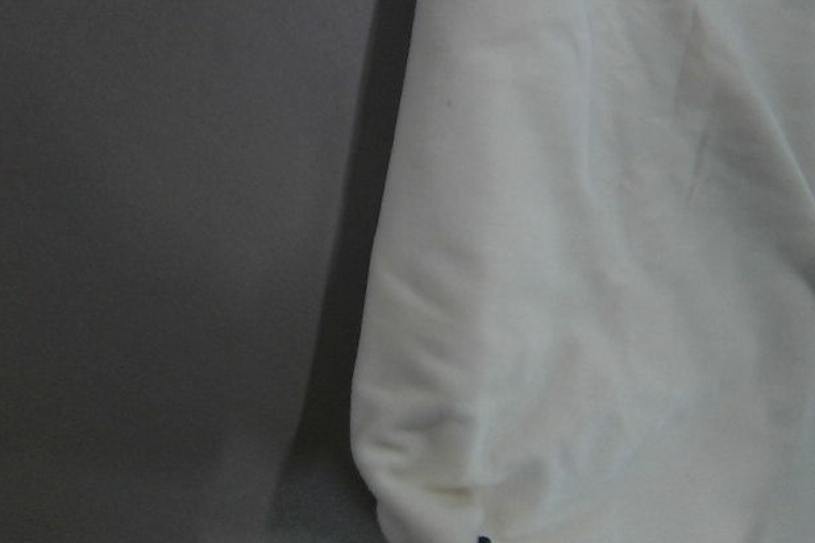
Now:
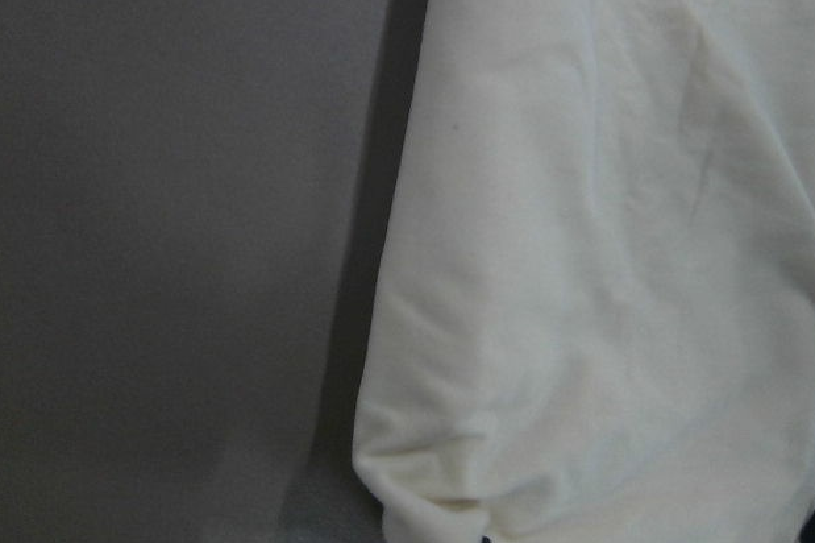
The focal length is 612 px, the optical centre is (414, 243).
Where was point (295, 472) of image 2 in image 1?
[285, 457]
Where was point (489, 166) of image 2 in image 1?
[482, 144]
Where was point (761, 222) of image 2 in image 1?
[758, 204]
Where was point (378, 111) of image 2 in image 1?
[369, 89]
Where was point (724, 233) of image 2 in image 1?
[721, 216]
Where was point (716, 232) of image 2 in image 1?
[713, 215]
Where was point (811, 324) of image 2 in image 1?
[808, 309]
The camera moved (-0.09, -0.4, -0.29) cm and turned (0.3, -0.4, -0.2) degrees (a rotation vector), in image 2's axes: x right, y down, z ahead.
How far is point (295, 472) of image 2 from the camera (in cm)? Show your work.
Match in image 1: (285, 457)
Lens distortion: small
With the camera's turn undone = (285, 457) rotated by (-0.3, 0.4, 0.2) degrees = (288, 460)
Disparity in y = 460 − 472 = -12 px
Pixels from centre = 460 − 243 = 217 px
Depth = (focal length × move down − pixels from centre × move ahead) ÷ disparity = (612 × (-0.4) − 217 × (-0.29)) ÷ (-12) = (-244.8 − (-62.93)) ÷ (-12) = -181.87 ÷ (-12) = 15.2 cm
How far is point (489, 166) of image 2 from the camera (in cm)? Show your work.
Match in image 1: (482, 144)
Lens distortion: small
With the camera's turn undone = (482, 144) rotated by (-0.3, 0.4, 0.2) degrees = (487, 147)
Disparity in y = 147 − 166 = -19 px
Pixels from centre = 147 − 243 = -96 px
Depth = (focal length × move down − pixels from centre × move ahead) ÷ disparity = (612 × (-0.4) − (-96) × (-0.29)) ÷ (-19) = (-244.8 − 27.84) ÷ (-19) = -272.64 ÷ (-19) = 14.3 cm
